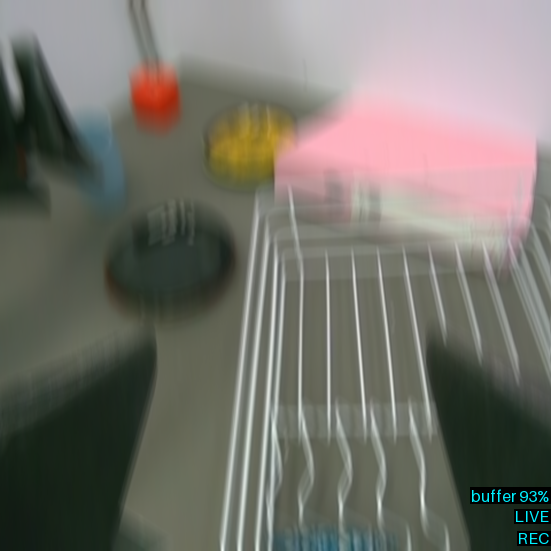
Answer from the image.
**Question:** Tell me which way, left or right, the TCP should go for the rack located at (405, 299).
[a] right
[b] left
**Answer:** [a] right

